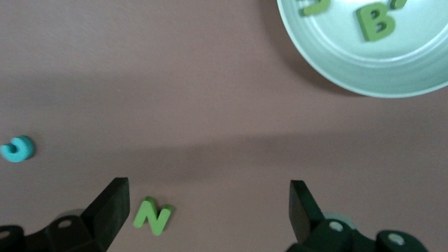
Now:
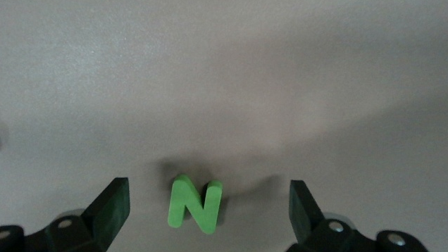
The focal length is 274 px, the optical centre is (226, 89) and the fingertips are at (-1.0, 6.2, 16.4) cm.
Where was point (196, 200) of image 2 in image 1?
[154, 214]
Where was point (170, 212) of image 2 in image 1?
[136, 218]
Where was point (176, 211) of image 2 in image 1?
[140, 218]
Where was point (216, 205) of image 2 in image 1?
[165, 219]
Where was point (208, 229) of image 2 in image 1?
[157, 232]
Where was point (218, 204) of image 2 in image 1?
[167, 219]
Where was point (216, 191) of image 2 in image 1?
[167, 212]
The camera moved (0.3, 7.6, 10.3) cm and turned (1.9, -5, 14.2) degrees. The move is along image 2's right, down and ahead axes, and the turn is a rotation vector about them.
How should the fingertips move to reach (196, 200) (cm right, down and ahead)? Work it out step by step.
Same point in image 1: (154, 214)
Lens distortion: small, but the parallax is too slight for a reliable depth
Depth by eye ≈ 15.9 cm
Right of the camera = (x - centre x) * depth / focal length = (196 - 226) * 15.9 / 274 = -1.7 cm
Down from the camera = (y - centre y) * depth / focal length = (200 - 89) * 15.9 / 274 = 6.4 cm
Offset = (right, down, depth) - fingertips = (-1.7, 6.4, 15.9) - (-1.0, 6.2, 16.4) = (-0.7, 0.2, -0.5) cm
Between the fingers? yes
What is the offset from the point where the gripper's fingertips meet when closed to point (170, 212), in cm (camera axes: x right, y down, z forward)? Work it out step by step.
Same point in image 1: (136, 218)
Lens distortion: small
Corrected for the turn = (136, 218) rotated by (-1.9, 5, -14.2) degrees = (195, 242)
Shift in y = 242 - 212 = 30 px
Pixels from centre = 242 - 89 = 153 px
Depth = (focal length * move down - pixels from centre * move ahead) / shift = (274 * 7.6 - 153 * 10.3) / 30 = (2082.4 - 1575.9) / 30 = 506.5 / 30 = 16.9 cm
Right of the camera = (x - centre x) * depth / focal length = (170 - 226) * 16.9 / 274 = -3.5 cm
Down from the camera = (y - centre y) * depth / focal length = (212 - 89) * 16.9 / 274 = 7.6 cm
Offset = (right, down, depth) - fingertips = (-3.5, 7.6, 16.9) - (-1.0, 6.2, 16.4) = (-2.5, 1.4, 0.5) cm
Between the fingers? maybe
